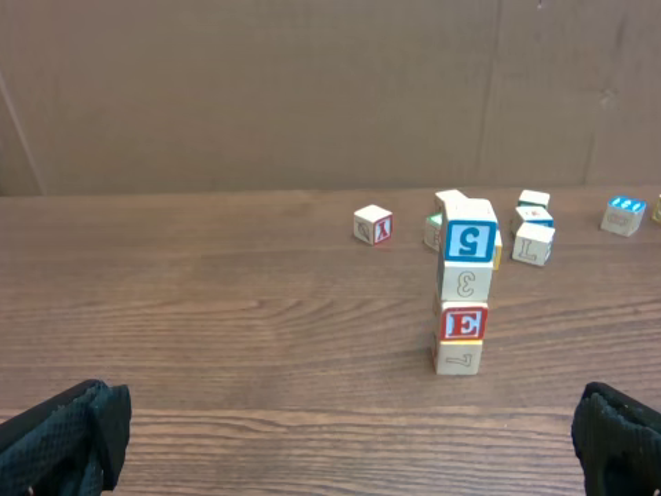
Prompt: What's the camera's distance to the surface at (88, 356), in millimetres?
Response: Close to 351 millimetres.

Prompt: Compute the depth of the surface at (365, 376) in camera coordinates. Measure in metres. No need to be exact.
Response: 0.32 metres, roughly.

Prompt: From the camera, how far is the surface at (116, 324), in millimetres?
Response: The depth is 384 millimetres.

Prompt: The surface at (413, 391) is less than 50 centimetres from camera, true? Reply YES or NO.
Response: YES

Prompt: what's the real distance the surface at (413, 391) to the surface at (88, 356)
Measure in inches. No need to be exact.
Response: Just about 10 inches.

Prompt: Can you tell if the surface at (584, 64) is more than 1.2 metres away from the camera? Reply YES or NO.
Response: NO

